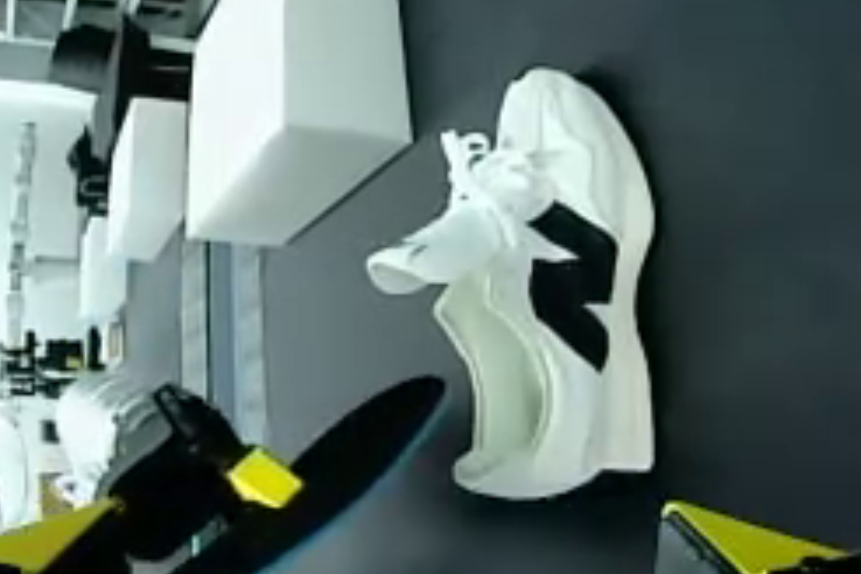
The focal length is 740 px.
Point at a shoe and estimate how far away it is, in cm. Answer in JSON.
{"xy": [533, 253], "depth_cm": 43.8}
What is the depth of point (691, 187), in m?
0.43
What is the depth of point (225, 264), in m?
1.37
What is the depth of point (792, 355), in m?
0.35
